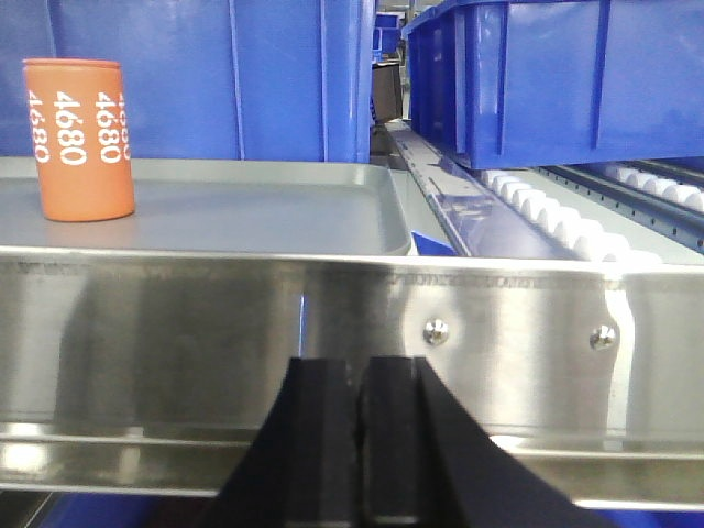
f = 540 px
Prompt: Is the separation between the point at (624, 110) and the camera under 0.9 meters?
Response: Yes

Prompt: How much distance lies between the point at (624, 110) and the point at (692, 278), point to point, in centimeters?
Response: Roughly 44.6 centimeters

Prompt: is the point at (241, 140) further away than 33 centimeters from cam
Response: Yes

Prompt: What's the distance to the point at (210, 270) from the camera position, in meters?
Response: Roughly 0.187 meters

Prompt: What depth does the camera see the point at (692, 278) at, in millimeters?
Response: Roughly 182 millimeters

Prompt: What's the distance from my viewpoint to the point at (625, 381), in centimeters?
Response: Roughly 19.6 centimeters

